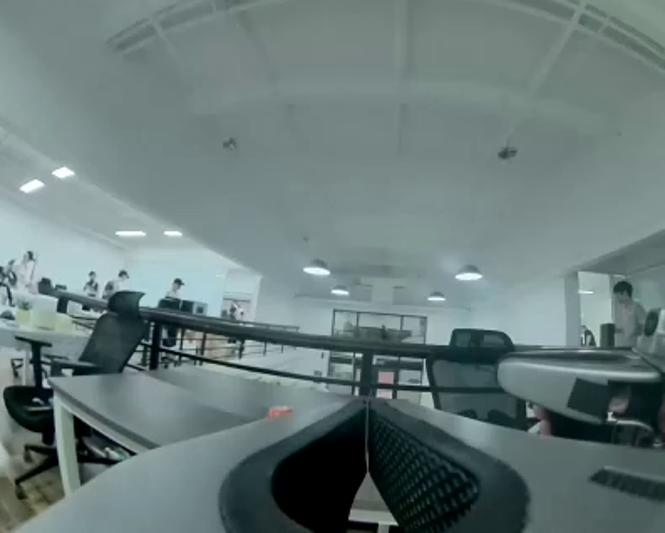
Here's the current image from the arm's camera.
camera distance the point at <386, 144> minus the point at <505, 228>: -3 ft.
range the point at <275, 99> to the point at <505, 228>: 15 ft.
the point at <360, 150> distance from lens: 11 ft.
